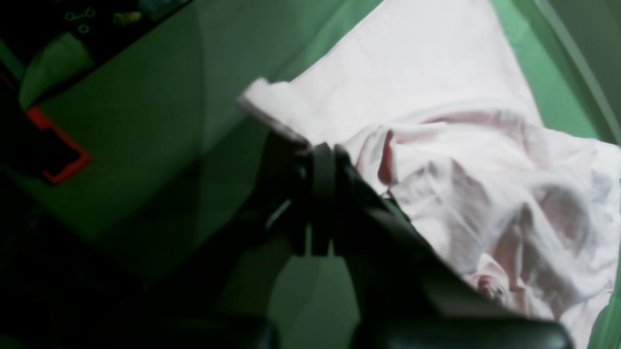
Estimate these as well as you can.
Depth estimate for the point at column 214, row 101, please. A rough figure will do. 10 inches
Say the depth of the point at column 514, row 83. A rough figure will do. 16 inches
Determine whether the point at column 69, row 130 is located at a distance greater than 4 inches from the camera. yes
